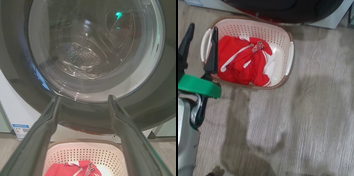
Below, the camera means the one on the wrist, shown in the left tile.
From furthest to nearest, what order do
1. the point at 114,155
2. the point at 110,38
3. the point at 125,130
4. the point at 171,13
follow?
the point at 114,155 > the point at 110,38 > the point at 171,13 > the point at 125,130

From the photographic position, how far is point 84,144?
1.532 feet

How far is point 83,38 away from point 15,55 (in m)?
0.183

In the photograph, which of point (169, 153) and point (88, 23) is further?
point (169, 153)

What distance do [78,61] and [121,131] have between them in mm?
310

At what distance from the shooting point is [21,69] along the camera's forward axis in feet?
1.070

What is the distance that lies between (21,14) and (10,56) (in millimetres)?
105

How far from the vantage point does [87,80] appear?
15.66 inches

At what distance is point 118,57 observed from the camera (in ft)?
1.168

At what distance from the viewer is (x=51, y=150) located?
0.438m

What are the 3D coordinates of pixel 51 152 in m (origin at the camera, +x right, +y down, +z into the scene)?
(-0.133, 0.235, 0.439)

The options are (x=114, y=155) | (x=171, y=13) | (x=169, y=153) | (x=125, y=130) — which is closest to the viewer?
(x=125, y=130)

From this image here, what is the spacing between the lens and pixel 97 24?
1.006 feet

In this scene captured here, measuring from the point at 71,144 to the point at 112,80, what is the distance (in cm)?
28.9

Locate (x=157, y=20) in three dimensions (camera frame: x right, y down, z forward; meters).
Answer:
(0.151, -0.145, 0.252)

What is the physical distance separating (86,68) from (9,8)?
0.781ft

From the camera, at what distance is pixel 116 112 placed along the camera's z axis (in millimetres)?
89

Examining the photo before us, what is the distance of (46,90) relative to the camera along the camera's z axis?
0.371 meters

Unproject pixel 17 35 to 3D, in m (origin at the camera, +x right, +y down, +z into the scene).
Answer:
(-0.172, -0.129, 0.287)

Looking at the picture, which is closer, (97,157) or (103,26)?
(103,26)

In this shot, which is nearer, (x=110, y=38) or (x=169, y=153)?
(x=110, y=38)

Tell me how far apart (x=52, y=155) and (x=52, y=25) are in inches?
17.27

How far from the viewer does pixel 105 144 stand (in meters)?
0.459
